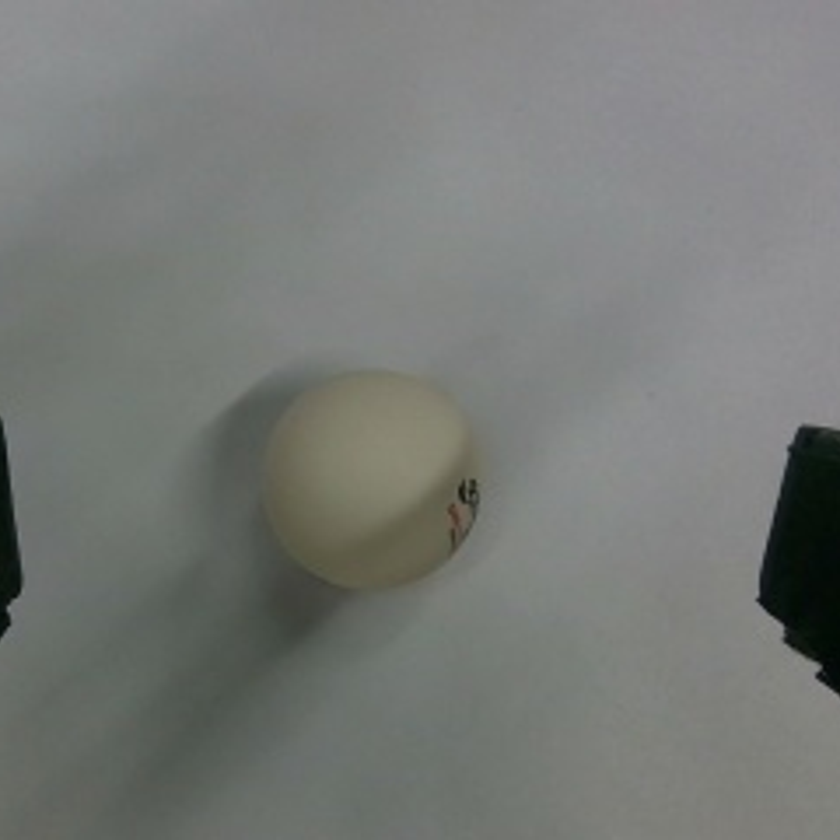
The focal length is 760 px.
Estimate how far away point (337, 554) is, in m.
0.127
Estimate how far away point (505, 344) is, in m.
0.166
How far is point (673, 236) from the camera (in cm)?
17.1
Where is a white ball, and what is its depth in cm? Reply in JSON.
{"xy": [372, 449], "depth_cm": 12.3}
